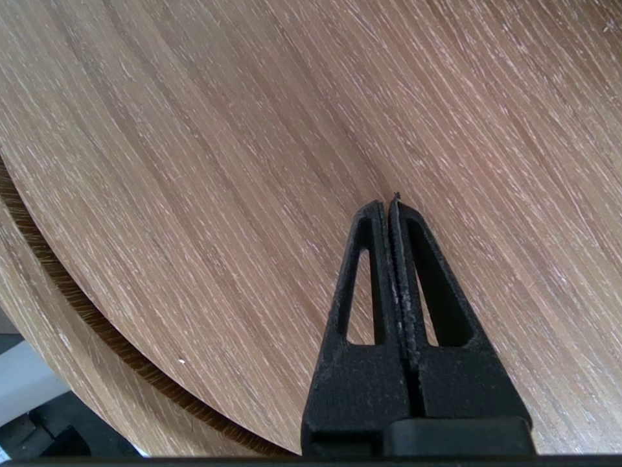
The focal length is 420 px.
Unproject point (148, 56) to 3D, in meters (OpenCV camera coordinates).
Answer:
(-0.048, -0.053, 0.129)

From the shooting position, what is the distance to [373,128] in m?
0.114

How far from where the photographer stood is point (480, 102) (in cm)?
10.7

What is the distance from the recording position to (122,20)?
0.130m

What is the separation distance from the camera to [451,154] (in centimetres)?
11.0

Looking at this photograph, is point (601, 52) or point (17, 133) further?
point (17, 133)

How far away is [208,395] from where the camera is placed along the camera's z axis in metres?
0.133

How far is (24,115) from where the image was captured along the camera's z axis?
139mm

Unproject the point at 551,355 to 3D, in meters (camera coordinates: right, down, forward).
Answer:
(0.070, 0.035, 0.114)

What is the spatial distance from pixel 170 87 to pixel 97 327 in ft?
0.255

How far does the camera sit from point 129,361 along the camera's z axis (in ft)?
0.443

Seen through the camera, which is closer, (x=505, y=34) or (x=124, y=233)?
(x=505, y=34)

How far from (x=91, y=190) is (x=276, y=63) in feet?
0.229

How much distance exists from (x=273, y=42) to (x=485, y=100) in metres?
0.062

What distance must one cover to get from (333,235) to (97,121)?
8.1 cm

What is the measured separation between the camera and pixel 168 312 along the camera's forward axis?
0.440ft

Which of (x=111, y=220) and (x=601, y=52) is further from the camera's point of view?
(x=111, y=220)

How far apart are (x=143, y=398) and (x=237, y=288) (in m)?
0.045

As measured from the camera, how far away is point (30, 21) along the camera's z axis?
13.6 centimetres

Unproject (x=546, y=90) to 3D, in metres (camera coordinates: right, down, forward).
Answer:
(0.062, -0.038, 0.104)

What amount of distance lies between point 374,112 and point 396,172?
1.8cm
